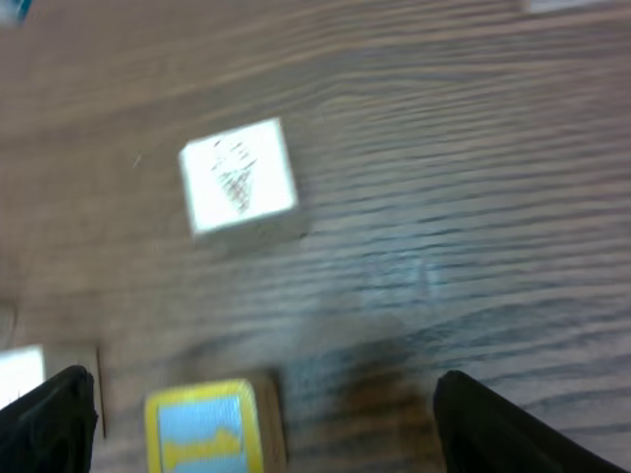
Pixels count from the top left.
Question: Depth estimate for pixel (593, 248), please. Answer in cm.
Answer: 13.9

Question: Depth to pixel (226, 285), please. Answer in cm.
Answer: 14.6

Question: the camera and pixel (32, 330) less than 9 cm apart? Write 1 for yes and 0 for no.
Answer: 0

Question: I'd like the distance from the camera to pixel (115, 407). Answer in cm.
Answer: 13.8

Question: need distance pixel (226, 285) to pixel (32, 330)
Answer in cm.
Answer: 7.6

